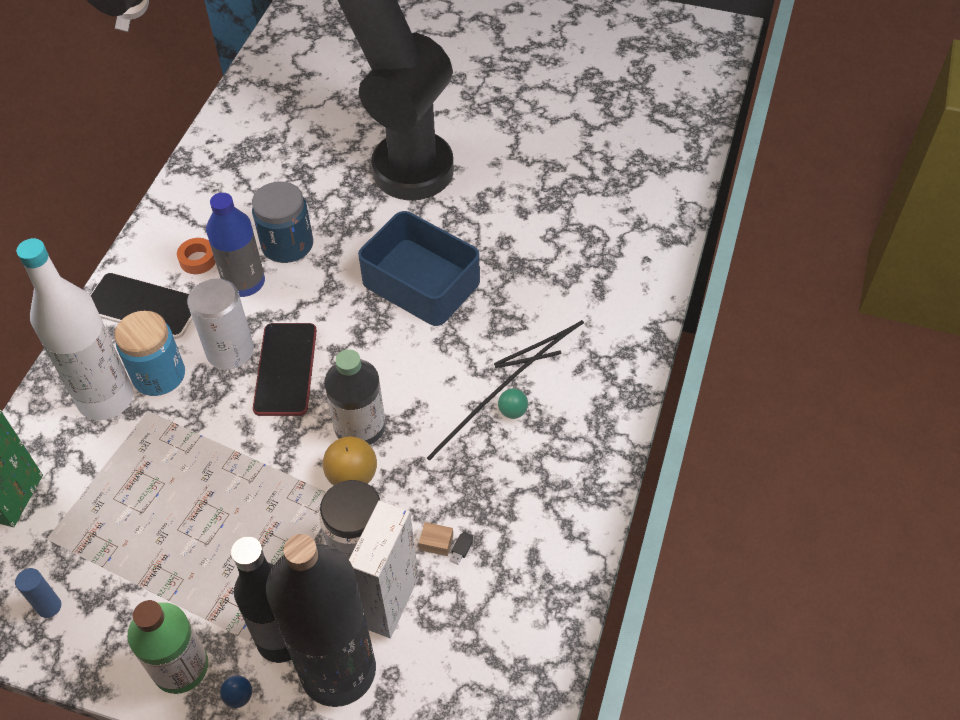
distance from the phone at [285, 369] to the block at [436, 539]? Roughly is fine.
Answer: Best guess: 1 foot.
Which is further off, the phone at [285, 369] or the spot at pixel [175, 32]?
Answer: The spot at pixel [175, 32] sits farther back.
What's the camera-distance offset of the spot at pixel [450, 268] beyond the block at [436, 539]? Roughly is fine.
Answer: 1 foot behind.
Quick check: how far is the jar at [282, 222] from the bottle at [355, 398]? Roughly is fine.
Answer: Roughly 1 foot.
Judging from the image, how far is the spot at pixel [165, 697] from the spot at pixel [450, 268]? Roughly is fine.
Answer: They're about 2 feet apart.
